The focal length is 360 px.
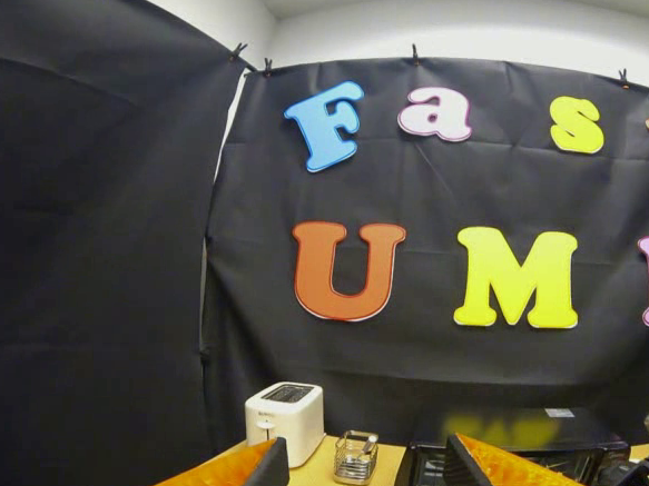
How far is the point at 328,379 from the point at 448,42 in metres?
1.375

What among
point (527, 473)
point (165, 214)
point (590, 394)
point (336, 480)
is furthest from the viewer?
point (165, 214)

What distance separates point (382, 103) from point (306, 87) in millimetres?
289

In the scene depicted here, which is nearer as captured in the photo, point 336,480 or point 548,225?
point 336,480

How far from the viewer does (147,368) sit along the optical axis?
78.9 cm

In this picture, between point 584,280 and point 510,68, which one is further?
point 510,68

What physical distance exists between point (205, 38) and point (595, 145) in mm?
1300

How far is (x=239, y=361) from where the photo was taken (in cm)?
95.0

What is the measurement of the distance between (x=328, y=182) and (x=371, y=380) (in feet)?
2.066

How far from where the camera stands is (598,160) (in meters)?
0.796

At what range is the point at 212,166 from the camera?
1035 millimetres

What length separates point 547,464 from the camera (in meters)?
0.287

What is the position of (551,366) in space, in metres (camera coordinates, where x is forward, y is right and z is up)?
(0.677, 0.541, -0.326)

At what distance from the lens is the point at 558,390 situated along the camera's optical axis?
2.133 ft

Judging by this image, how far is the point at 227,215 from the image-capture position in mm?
1025

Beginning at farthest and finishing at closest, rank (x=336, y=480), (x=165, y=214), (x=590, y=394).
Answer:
(x=165, y=214) → (x=590, y=394) → (x=336, y=480)

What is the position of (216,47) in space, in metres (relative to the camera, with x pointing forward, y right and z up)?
(1.014, -0.392, 0.772)

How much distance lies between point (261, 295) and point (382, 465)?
0.583 m

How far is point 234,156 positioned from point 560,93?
3.555 ft

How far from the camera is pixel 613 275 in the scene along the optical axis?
0.690 meters

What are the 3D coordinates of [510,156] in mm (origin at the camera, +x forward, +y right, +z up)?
(881, 509, 296)

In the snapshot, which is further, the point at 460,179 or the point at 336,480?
the point at 460,179

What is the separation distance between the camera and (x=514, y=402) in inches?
26.72
